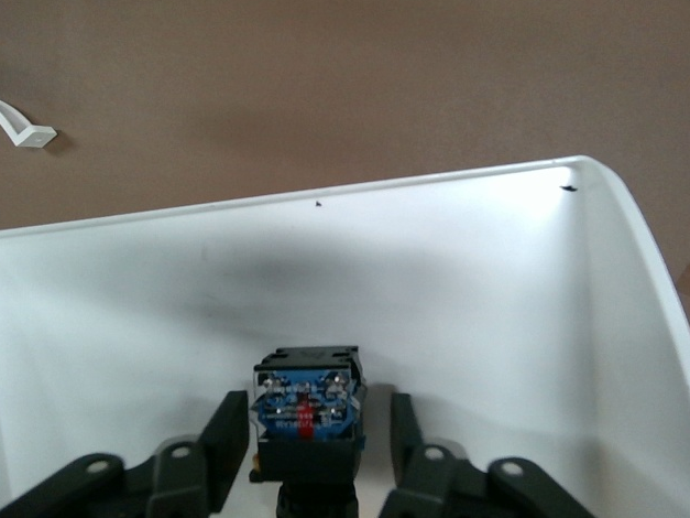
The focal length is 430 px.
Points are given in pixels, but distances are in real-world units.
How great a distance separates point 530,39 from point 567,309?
27.1 centimetres

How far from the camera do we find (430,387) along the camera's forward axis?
0.555 ft

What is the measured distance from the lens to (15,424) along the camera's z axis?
0.202 meters

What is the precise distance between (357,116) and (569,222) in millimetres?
244

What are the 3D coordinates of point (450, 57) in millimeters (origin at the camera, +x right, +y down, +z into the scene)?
(86, -164, 345)

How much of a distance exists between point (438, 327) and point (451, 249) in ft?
0.102

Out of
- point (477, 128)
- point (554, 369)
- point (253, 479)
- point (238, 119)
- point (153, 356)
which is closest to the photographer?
point (253, 479)

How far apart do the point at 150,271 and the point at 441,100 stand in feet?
0.891

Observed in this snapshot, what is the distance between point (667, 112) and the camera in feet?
1.075

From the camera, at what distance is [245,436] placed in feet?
0.494

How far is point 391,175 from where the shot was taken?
14.25 inches

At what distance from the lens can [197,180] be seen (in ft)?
1.263

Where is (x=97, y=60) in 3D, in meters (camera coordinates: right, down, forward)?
(-0.225, -0.180, 0.385)

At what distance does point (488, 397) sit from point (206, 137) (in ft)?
1.058

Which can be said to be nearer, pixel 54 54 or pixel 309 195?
pixel 309 195

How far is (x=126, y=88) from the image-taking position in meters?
0.384

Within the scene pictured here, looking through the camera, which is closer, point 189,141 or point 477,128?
point 477,128

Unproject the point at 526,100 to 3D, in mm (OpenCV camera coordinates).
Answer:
(147, -128, 341)

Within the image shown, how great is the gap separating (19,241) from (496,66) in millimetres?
341

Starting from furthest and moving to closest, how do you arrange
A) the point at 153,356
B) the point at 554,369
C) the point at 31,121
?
the point at 31,121
the point at 153,356
the point at 554,369

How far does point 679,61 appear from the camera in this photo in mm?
322

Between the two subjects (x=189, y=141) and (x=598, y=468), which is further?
(x=189, y=141)

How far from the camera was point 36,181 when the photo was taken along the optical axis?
407 millimetres
